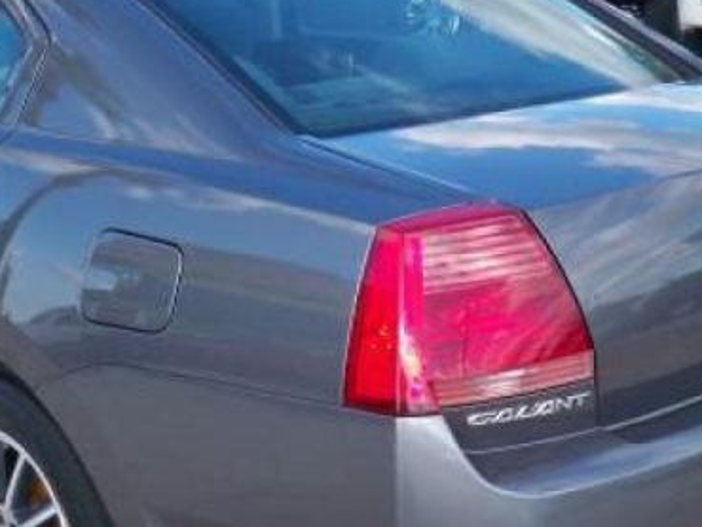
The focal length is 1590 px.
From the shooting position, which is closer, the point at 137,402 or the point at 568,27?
the point at 137,402

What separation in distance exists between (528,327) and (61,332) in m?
0.86

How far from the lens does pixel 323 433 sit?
102 inches

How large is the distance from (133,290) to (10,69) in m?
0.71

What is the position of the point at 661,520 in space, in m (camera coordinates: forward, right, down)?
(2.69, 0.51, 0.43)

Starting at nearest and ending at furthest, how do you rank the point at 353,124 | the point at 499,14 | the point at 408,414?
the point at 408,414 < the point at 353,124 < the point at 499,14

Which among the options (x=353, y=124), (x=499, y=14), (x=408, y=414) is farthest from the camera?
(x=499, y=14)

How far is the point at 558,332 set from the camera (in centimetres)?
264

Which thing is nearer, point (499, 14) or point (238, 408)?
point (238, 408)

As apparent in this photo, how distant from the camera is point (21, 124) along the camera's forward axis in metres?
3.15

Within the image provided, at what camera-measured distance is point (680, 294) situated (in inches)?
111

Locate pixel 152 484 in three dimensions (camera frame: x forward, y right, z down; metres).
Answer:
(2.79, -0.35, 0.39)

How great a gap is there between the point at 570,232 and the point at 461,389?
327 millimetres

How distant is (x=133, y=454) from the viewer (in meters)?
2.81

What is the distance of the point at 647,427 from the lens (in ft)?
9.07

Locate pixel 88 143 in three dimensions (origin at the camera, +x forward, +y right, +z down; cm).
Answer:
(301, -50, -23)

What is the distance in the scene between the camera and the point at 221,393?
268cm

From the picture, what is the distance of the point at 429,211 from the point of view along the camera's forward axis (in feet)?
8.57

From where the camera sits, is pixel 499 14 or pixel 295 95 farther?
pixel 499 14

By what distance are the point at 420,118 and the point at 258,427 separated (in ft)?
2.51

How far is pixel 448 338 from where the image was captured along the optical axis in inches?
101

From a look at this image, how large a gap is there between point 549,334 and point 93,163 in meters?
0.92

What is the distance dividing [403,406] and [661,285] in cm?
54
